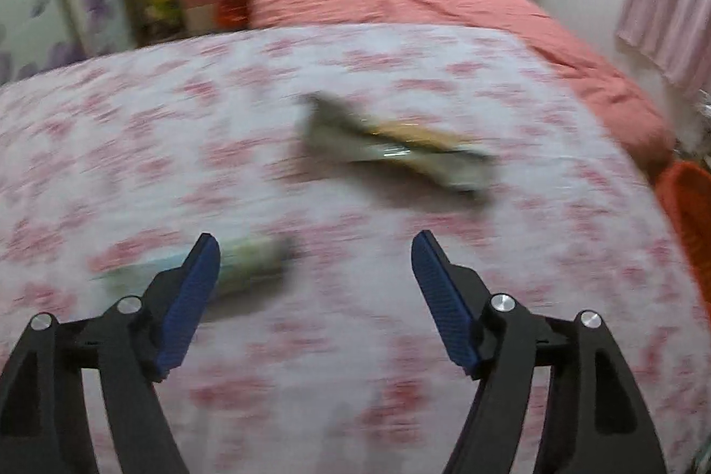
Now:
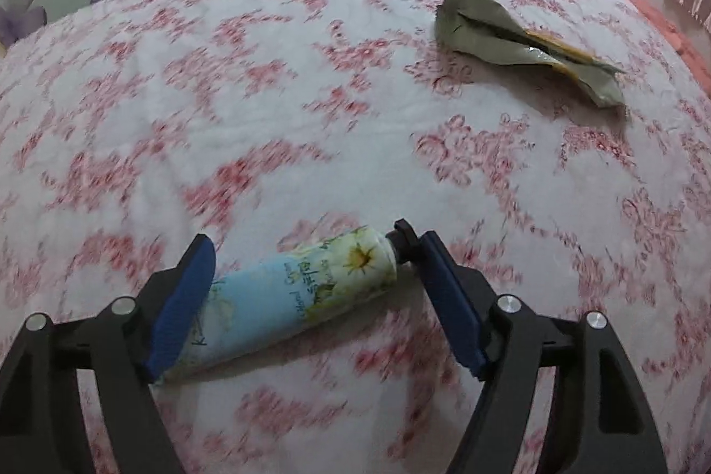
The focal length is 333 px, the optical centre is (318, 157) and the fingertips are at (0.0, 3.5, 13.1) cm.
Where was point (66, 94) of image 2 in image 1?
[16, 163]
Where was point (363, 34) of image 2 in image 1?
[240, 133]
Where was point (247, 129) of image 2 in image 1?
[137, 215]
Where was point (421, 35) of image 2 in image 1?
[291, 132]
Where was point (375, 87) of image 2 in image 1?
[235, 184]
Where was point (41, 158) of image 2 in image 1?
out of view
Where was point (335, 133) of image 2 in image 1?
[196, 223]
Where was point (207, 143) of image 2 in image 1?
[109, 223]
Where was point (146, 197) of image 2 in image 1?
[67, 261]
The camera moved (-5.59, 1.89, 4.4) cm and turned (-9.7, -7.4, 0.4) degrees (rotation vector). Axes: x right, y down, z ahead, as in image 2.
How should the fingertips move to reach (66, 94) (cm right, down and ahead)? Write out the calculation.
Match in image 1: (16, 163)
Lens distortion: too large to triangulate
Estimated depth: about 21.0 cm
Right of the camera: about -20.5 cm
Down from the camera: about -5.1 cm
Offset = (right, down, depth) - fingertips = (-20.5, -5.1, 21.0) - (0.0, 3.5, 13.1) = (-20.5, -8.6, 7.9) cm
Between the fingers? no
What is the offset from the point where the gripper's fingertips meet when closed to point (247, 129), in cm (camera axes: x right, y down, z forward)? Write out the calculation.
Match in image 1: (137, 215)
Lens distortion: too large to triangulate
Estimated depth: about 16.4 cm
Right of the camera = (x - centre x) * depth / focal length = (247 - 318) * 16.4 / 333 = -3.5 cm
Down from the camera = (y - centre y) * depth / focal length = (129 - 157) * 16.4 / 333 = -1.4 cm
Offset = (right, down, depth) - fingertips = (-3.5, -1.4, 16.4) - (0.0, 3.5, 13.1) = (-3.5, -4.9, 3.3) cm
Between the fingers? no
